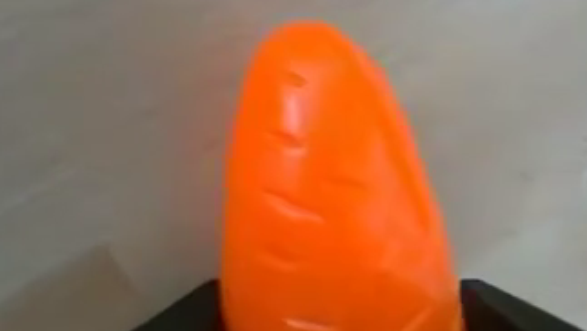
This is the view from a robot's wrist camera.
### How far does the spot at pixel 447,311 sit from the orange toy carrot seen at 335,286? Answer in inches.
0.8 inches.

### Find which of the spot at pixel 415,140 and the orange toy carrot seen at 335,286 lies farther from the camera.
The spot at pixel 415,140.

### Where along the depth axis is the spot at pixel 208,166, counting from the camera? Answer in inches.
4.1 inches.

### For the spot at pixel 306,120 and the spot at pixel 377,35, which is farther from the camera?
The spot at pixel 377,35.

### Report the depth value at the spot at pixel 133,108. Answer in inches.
3.8 inches.

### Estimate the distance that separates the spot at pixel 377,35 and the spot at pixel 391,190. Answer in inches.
1.4 inches.

